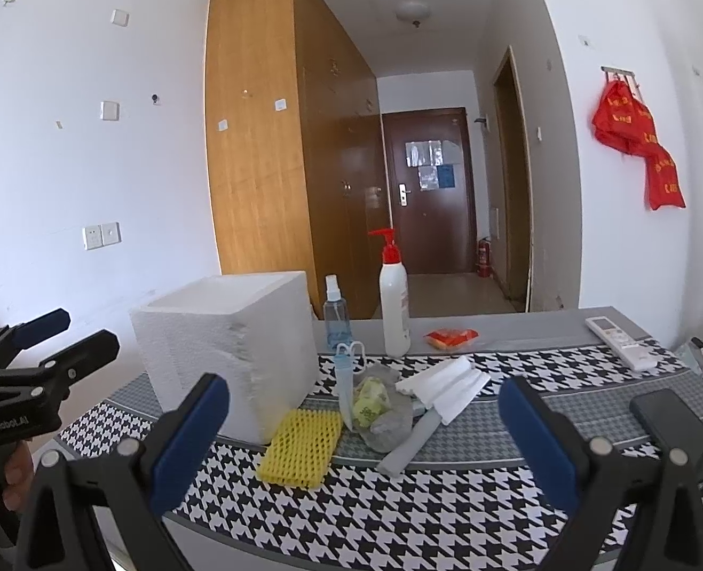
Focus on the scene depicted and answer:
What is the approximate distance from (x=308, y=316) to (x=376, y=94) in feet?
12.226

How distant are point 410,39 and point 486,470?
10.927 ft

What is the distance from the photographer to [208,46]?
1.400 meters

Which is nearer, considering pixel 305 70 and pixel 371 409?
pixel 371 409

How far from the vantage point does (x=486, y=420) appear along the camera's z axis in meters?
0.321

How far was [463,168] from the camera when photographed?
138.47 inches

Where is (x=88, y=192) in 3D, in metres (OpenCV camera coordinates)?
(-1.005, -0.348, 0.905)

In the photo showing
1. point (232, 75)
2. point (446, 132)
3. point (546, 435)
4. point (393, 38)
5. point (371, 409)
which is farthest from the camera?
point (446, 132)

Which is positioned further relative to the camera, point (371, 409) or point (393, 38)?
point (393, 38)

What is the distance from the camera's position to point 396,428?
1.009 ft

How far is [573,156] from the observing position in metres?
1.112

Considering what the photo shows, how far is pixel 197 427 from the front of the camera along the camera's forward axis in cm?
8.2

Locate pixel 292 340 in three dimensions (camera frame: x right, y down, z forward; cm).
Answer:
(-7.2, 6.7, 38.8)

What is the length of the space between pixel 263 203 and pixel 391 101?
2804 mm

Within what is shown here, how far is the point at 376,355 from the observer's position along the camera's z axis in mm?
518

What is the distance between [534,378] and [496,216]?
10.122 feet

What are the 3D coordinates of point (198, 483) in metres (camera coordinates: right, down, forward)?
(-0.158, 0.202, 0.263)

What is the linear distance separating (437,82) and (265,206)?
305.3 centimetres

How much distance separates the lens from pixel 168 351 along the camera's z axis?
32.0 centimetres

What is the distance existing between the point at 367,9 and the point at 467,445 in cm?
278.8

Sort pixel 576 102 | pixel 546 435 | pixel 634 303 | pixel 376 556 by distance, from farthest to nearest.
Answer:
pixel 634 303 > pixel 576 102 > pixel 376 556 > pixel 546 435

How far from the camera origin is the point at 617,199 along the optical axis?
1.034 m

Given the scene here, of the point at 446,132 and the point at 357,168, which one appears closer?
the point at 357,168
